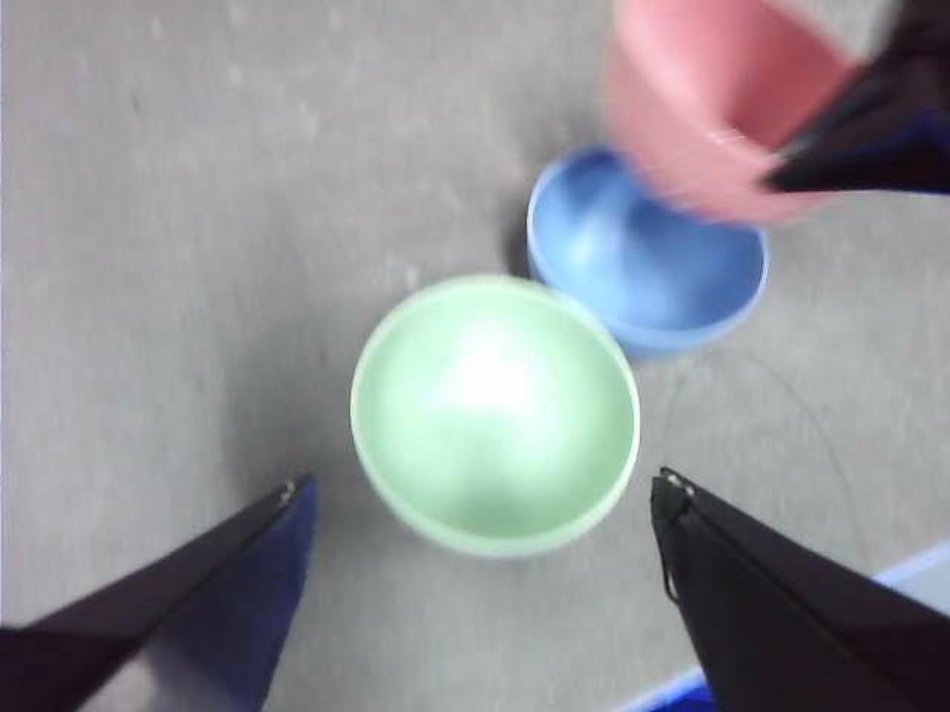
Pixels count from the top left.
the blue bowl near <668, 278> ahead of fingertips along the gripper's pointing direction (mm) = 336
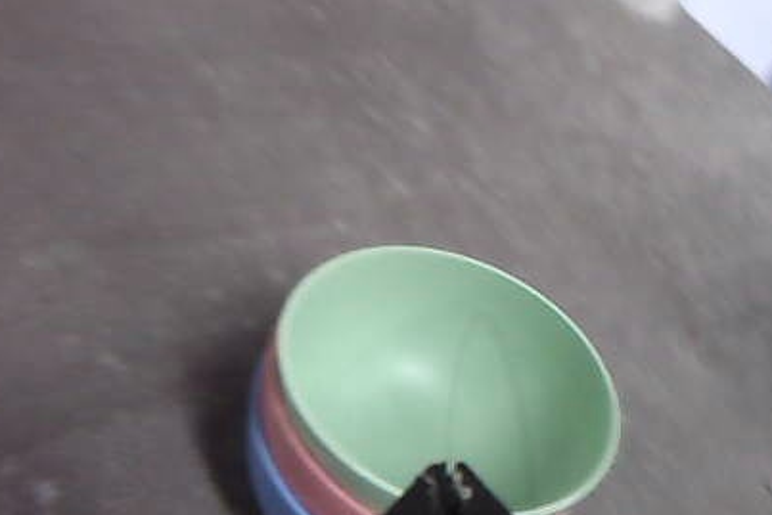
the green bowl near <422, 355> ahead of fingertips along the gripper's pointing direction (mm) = 301
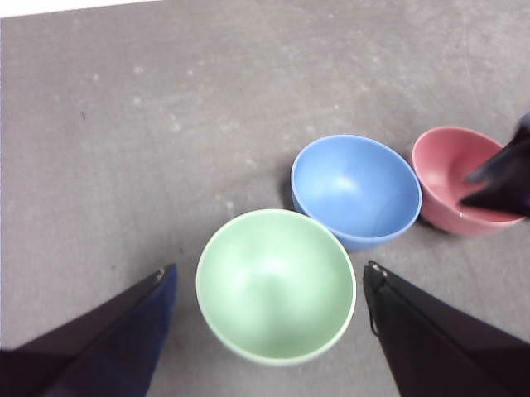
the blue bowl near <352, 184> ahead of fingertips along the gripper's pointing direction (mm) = 353
